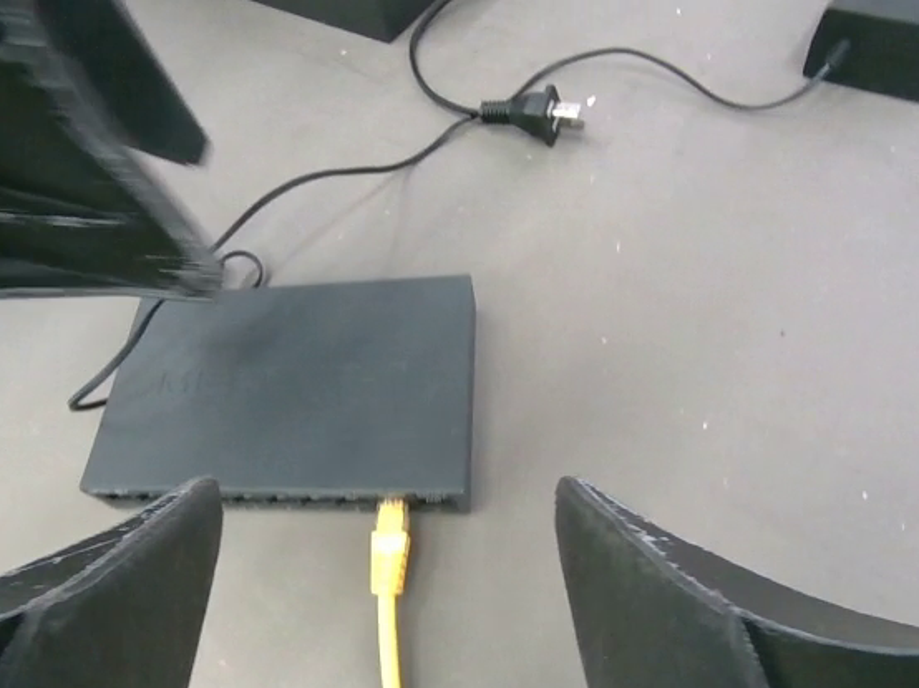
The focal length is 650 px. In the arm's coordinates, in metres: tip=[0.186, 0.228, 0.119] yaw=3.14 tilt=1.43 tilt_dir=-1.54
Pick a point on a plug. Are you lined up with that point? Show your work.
Plug: pixel (539, 115)
Spot straight below the gripper: (448, 610)
Gap right in the image ≈ 0.059 m
Gap up in the image ≈ 0.233 m
Image right, in the arm's axes = (cos(yaw), sin(yaw)) = (cos(3.14), sin(3.14)) = (-1.000, 0.002)
Image up, in the arm's axes = (-sin(yaw), cos(yaw)) = (-0.002, -1.000)
Move = gap right × image right + gap up × image up = 0.059 × (-1.000, 0.002) + 0.233 × (-0.002, -1.000) = (-0.059, -0.233) m
Goal = tip + move = (0.186, 0.228) + (-0.059, -0.233) = (0.127, -0.005) m
Distance to move = √((-0.059)² + (-0.233)²) = 0.240 m
Lined up (within 0.02 m)? 0.240 ≥ 0.02, so no
